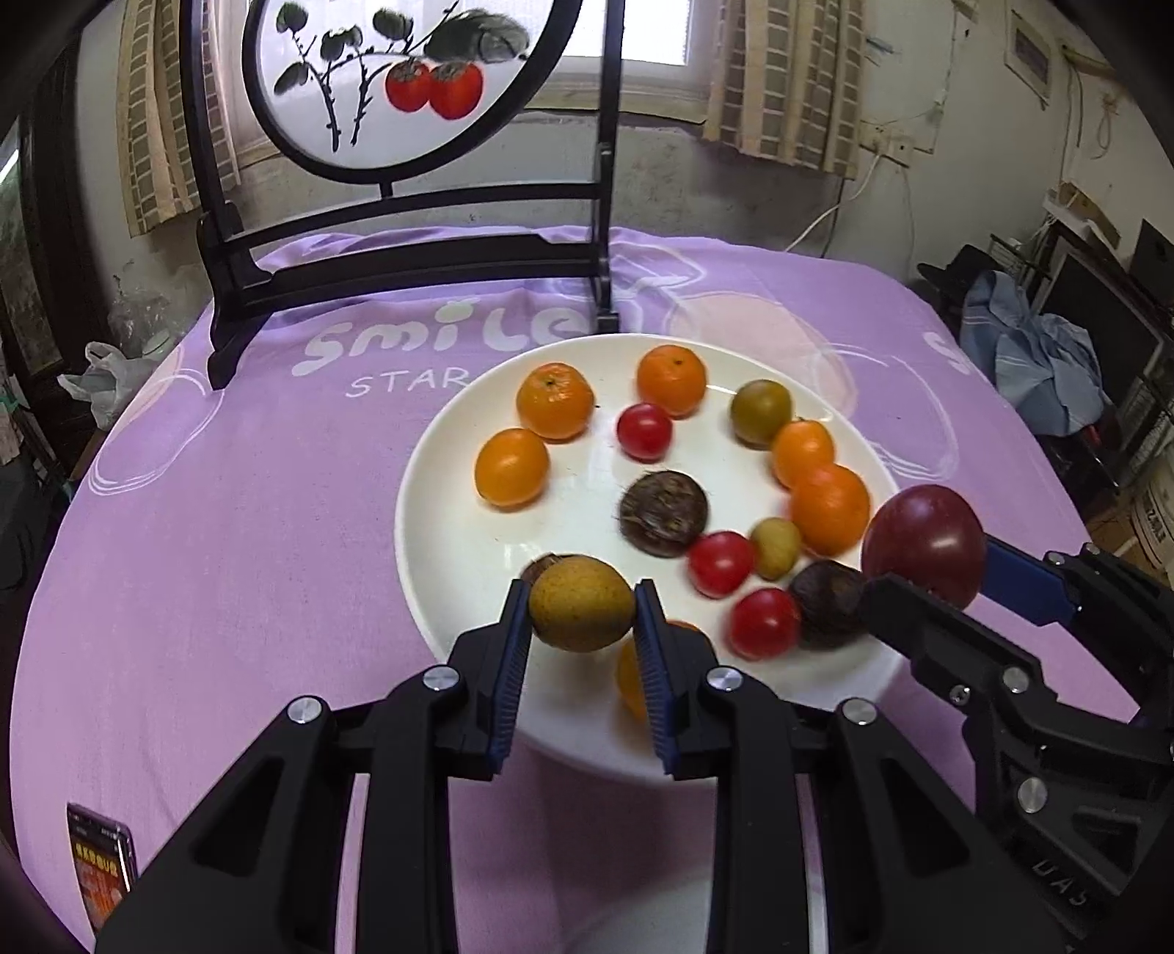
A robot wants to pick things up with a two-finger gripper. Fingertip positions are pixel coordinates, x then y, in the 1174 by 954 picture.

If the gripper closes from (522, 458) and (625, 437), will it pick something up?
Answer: No

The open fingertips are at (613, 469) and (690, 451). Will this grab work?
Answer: No

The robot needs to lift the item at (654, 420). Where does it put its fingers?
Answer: [[594, 451], [687, 429]]

